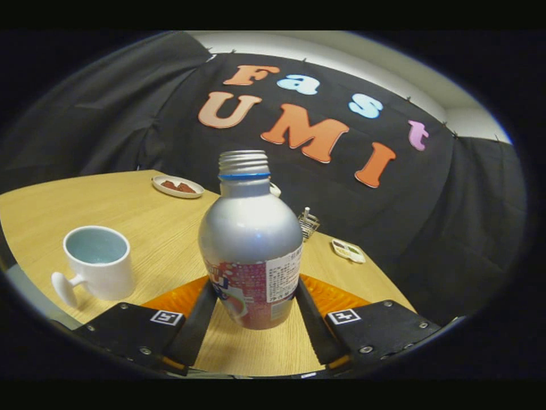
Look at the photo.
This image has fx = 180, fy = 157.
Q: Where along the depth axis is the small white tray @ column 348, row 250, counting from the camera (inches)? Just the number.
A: 29.6
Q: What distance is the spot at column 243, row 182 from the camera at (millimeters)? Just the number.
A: 100
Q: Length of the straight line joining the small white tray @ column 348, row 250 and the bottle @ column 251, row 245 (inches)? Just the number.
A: 30.7
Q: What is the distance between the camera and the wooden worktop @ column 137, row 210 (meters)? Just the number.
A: 0.383
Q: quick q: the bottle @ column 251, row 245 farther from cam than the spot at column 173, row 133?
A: No.
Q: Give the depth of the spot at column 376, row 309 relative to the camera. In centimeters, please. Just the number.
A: 7.1
